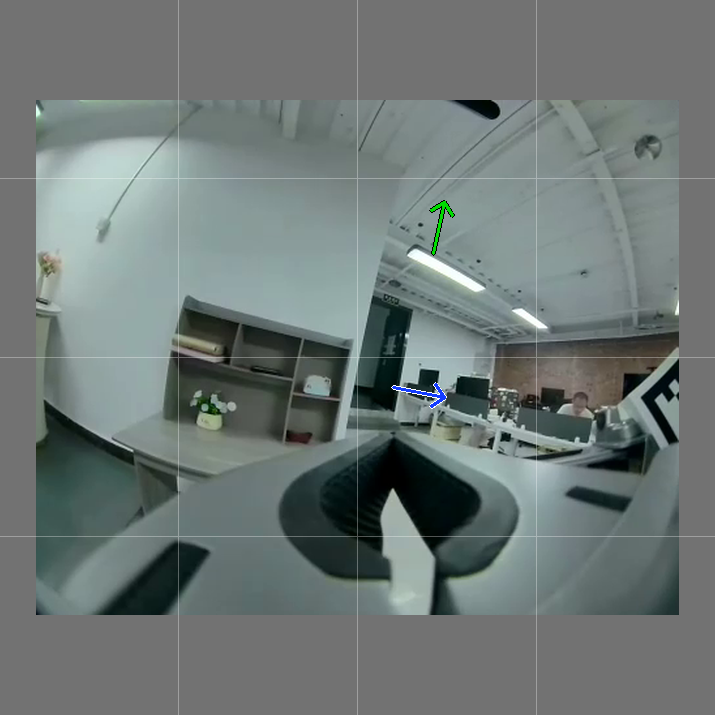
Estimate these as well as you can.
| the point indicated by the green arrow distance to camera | 1.50m |
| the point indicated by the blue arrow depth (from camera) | 2.94m |
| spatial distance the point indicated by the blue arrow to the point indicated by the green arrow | 2.72m |
